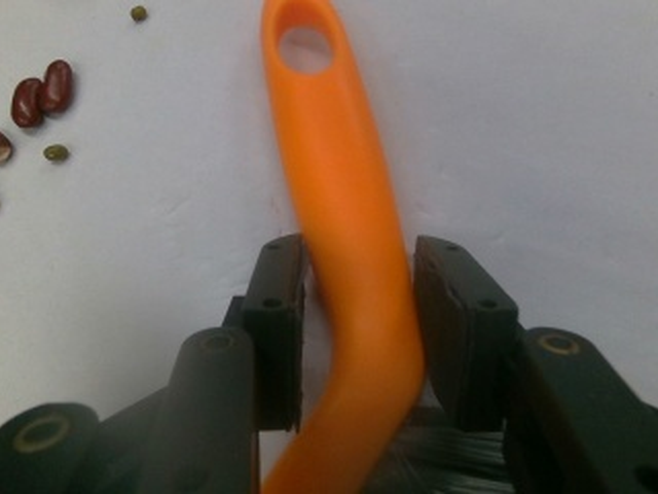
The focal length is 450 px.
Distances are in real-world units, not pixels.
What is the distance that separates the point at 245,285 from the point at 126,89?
6.9 cm

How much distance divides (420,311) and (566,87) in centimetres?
8.4

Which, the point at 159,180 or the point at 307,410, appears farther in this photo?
the point at 159,180

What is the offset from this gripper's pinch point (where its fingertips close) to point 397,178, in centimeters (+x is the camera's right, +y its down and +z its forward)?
(1.2, -2.5, 0.7)

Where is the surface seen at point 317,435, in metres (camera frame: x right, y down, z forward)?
(-0.002, 0.034, 0.080)

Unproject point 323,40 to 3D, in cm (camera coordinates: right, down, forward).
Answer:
(-0.2, -6.1, 13.1)

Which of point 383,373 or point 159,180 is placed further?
point 159,180

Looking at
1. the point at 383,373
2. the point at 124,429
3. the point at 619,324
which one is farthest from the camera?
the point at 619,324

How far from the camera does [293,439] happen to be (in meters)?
0.082

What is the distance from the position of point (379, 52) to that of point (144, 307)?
9.6 cm

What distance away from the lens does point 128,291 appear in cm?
11.2

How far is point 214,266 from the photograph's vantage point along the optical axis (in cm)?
11.4

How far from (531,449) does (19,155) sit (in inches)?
5.57

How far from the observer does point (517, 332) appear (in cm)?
7.0

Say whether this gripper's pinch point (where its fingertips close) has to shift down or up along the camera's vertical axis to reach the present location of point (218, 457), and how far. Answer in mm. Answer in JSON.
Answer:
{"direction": "down", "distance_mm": 17}

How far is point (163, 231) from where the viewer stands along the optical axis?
117 millimetres

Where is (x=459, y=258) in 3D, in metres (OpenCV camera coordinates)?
(0.024, 0.002, 0.084)

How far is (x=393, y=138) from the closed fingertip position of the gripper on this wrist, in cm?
3.9

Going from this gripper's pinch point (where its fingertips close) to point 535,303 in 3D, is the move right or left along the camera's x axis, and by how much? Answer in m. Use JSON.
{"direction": "right", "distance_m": 0.044}

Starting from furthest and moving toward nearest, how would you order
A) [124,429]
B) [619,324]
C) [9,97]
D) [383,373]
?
[9,97] > [619,324] > [383,373] > [124,429]

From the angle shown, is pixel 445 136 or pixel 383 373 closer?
pixel 383 373

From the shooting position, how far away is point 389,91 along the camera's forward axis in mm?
126

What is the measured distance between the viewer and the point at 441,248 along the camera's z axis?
0.289 feet

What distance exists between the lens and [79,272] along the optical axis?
11.4cm

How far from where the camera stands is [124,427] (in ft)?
0.201

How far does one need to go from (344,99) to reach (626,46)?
0.092 meters
